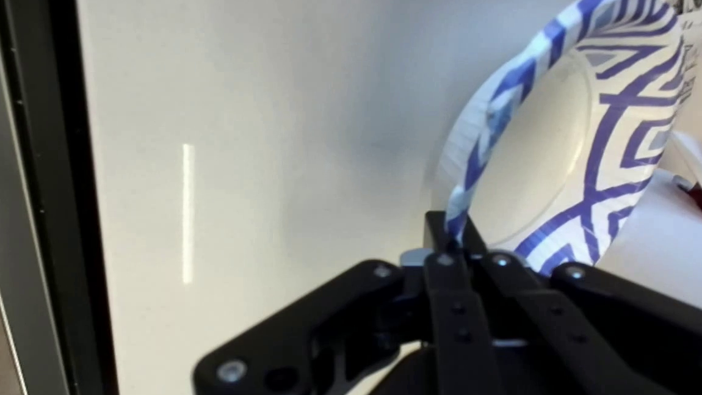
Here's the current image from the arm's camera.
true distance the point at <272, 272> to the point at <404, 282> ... 81 mm
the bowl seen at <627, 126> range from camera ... 192 mm
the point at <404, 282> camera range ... 124 mm
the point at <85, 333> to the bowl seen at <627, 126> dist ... 261 mm
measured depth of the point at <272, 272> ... 190 mm
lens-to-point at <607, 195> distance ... 207 mm
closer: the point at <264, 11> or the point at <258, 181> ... The point at <264, 11>
